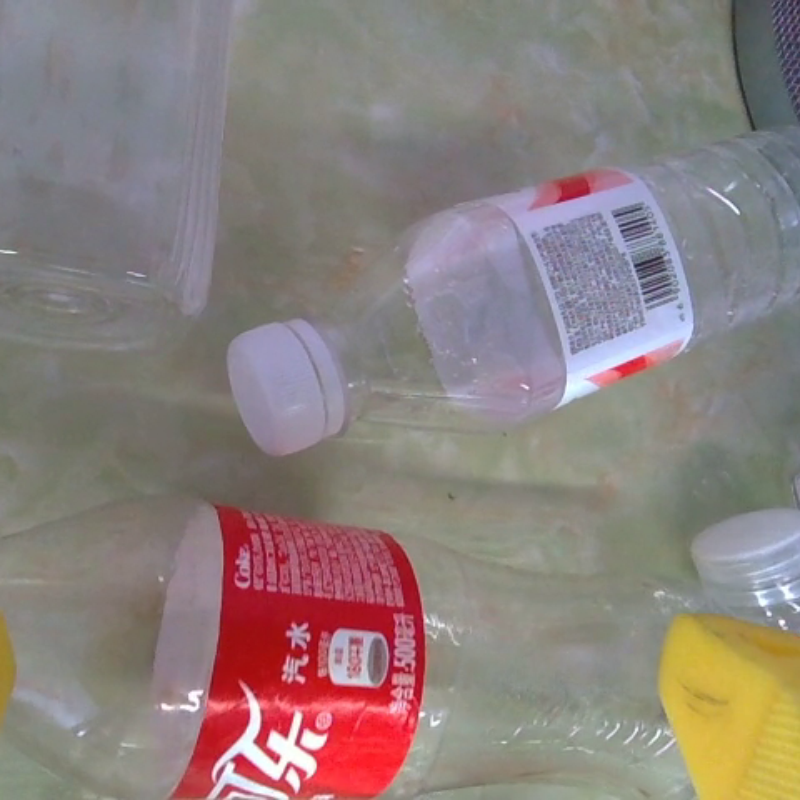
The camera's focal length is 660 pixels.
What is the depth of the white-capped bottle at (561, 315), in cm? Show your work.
Physical size ≈ 5.5 cm
Opposite edges: (517, 191), (589, 390)
Size in pixels = √((589 - 517)² + (390 - 191)²) = 212 px
Depth = focal length · physical size / size in pixels = 660 · 5.5 / 212 = 17.1 cm
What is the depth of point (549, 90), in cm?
24.9
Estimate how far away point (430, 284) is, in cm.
16.0
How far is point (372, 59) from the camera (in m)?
0.222
